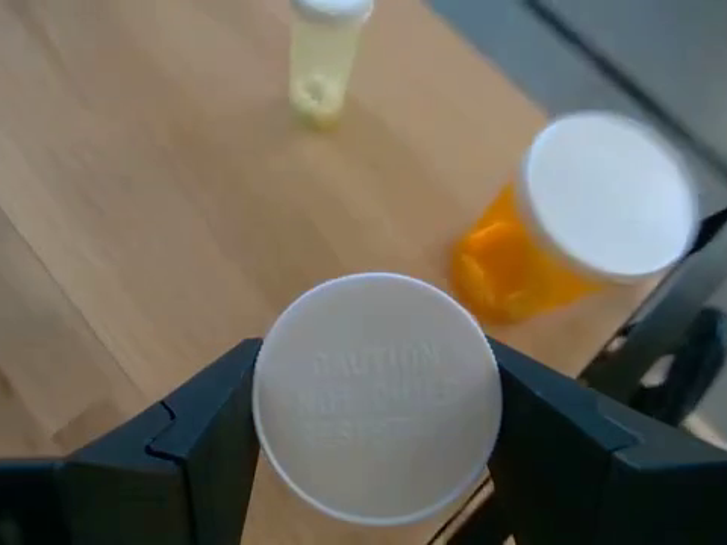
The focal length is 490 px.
Query: More than 3 inches wide: is that true of the white cap at <608, 199>? True or false?
Result: false
Query: Let me know the depth of the white cap at <608, 199>.
Result: 4.7 inches
